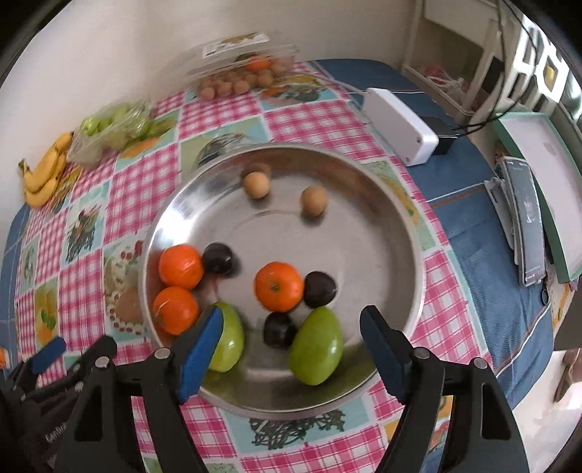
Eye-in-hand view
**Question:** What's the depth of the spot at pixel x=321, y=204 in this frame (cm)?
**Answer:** 18.8 centimeters

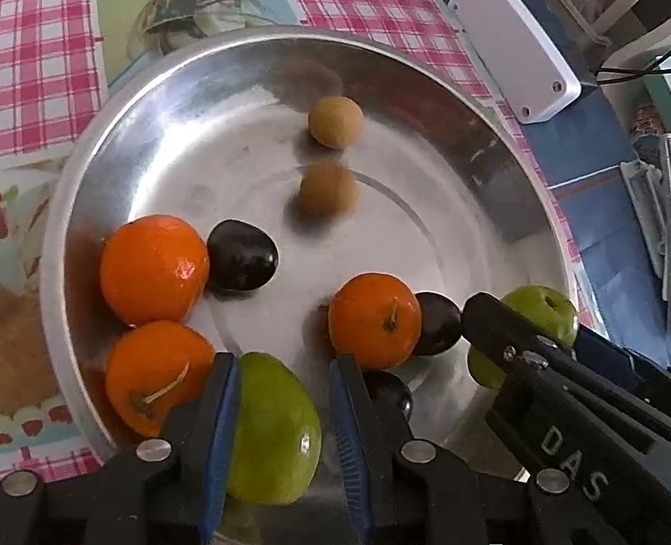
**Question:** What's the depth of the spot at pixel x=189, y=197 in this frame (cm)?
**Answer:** 17.3 centimeters

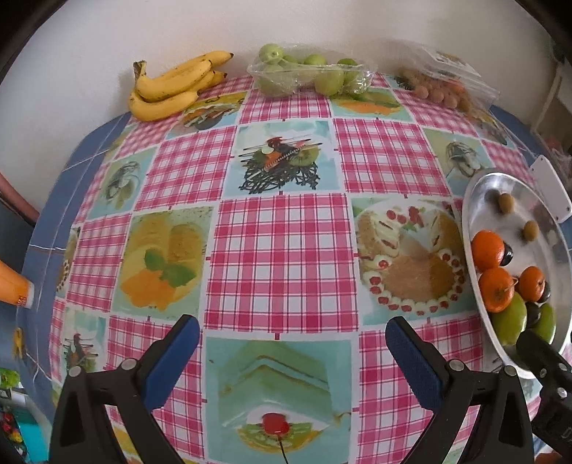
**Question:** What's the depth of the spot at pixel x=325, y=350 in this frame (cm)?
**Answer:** 14.3 centimeters

